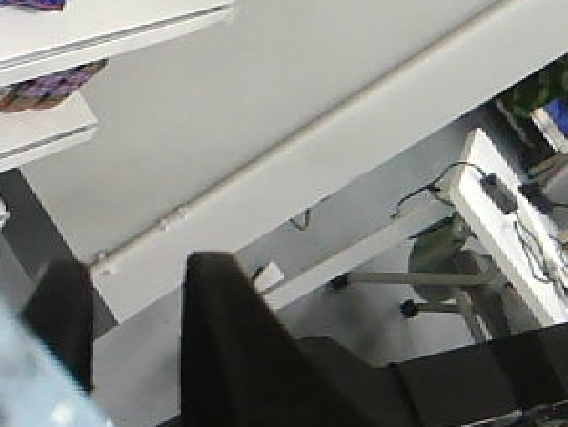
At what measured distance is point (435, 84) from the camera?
1.582 meters

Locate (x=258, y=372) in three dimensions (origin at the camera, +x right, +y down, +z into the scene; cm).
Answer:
(-0.3, 1.5, 9.1)

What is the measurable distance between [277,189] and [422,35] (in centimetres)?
39.2

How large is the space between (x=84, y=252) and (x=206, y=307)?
6.138ft

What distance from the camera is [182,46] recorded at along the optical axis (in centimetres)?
168.7

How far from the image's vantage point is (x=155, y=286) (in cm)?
190.9

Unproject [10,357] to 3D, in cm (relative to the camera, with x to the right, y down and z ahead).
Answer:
(-2.1, 1.1, 7.1)

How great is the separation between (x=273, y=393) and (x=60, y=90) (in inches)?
51.77

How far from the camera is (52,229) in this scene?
1929mm

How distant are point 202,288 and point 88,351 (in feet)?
0.049

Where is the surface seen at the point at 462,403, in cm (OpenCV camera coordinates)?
(9.3, 10.0, 54.9)

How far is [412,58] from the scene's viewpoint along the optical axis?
5.206 feet

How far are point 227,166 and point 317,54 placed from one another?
28.1cm

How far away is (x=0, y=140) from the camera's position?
4.232ft

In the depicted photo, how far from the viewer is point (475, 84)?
5.116 ft

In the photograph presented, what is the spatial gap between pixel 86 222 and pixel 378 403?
1.432 meters

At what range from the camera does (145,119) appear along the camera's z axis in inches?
69.96

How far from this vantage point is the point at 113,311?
1.965 m
